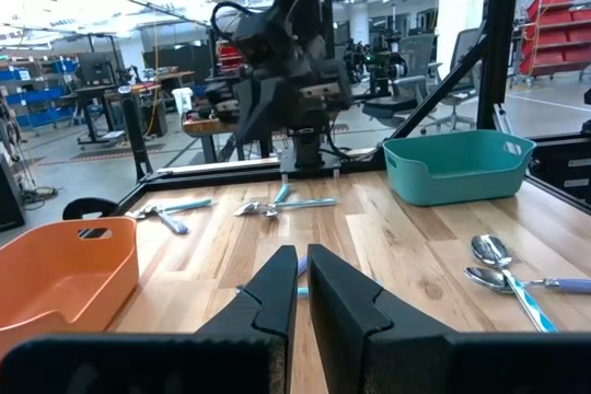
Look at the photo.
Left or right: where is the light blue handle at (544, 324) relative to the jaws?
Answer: right
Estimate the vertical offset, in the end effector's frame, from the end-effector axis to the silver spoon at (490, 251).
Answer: 0.133 m down
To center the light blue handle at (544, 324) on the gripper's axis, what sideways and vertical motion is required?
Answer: 0.218 m to the right, 0.144 m down
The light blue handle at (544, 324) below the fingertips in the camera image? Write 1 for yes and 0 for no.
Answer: 1
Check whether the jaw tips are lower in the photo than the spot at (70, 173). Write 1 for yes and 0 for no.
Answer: 1
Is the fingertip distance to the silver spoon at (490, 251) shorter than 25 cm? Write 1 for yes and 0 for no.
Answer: 0
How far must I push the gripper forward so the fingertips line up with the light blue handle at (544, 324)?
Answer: approx. 0.147 m
